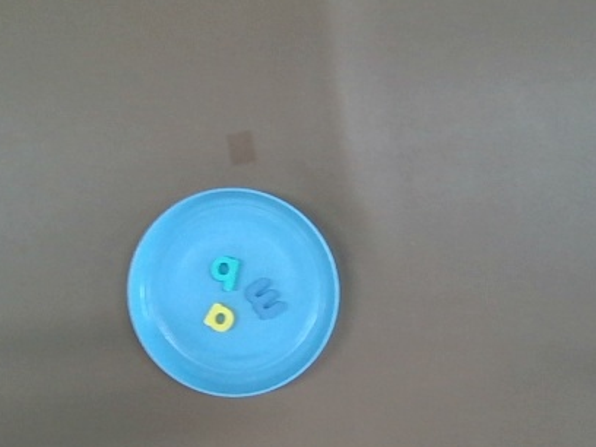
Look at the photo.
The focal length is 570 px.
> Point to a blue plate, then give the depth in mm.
<178, 346>, 543 mm
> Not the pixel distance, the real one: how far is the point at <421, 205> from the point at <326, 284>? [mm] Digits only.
120
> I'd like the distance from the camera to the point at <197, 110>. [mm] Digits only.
550
